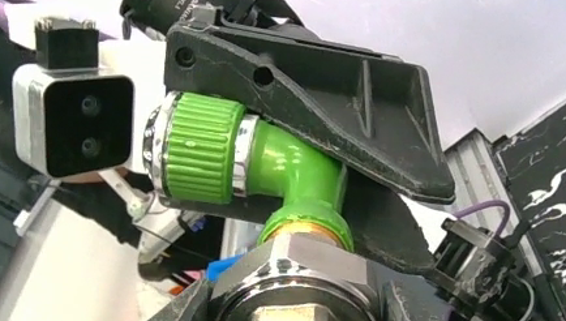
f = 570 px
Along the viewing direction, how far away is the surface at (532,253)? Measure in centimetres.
62.6 centimetres
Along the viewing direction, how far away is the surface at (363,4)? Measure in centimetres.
72.9 centimetres
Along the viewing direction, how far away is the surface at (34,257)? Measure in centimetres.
249.2 centimetres
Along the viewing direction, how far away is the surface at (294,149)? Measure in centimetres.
19.9 centimetres
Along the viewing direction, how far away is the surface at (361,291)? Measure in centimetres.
12.4 centimetres
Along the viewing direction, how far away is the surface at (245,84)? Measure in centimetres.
21.0 centimetres
